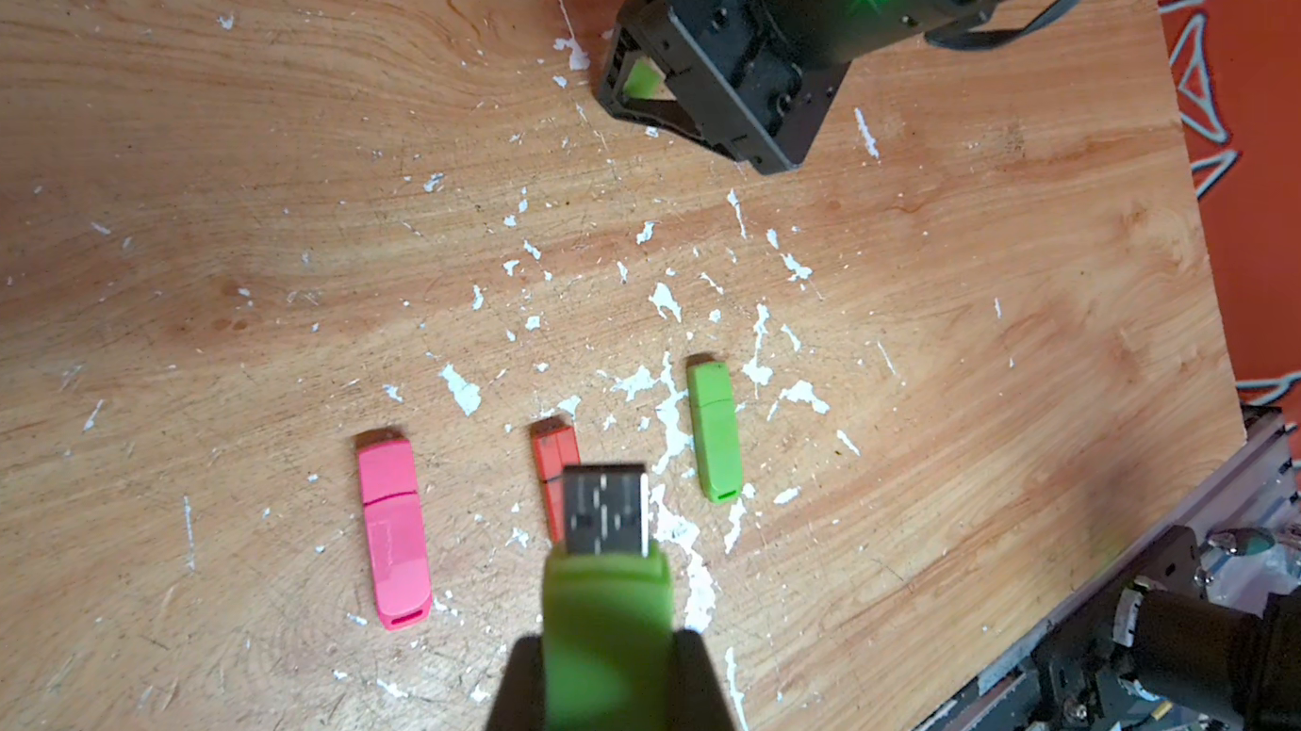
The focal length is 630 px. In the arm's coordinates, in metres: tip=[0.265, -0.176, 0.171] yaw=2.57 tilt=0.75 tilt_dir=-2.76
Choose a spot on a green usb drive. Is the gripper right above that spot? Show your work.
Green usb drive: pixel (708, 379)
Where the gripper would land: (615, 665)
Offset right in the picture ~ 0.123 m
Offset up in the picture ~ 0.043 m
Picture right, in the arm's axes = (cos(yaw), sin(yaw)) = (cos(2.57), sin(2.57)) = (-0.841, 0.541)
Picture up, in the arm's axes = (-sin(yaw), cos(yaw)) = (-0.541, -0.841)
Move = offset right * picture right + offset up * picture up = 0.123 * (-0.841, 0.541) + 0.043 * (-0.541, -0.841) = (-0.127, 0.030) m
Target = tip + move = (0.265, -0.176) + (-0.127, 0.030) = (0.138, -0.146) m
Distance to move = sqrt((-0.127)**2 + 0.030**2) = 0.130 m
Lined up (within 0.02 m)? 0.130 >= 0.02, so no
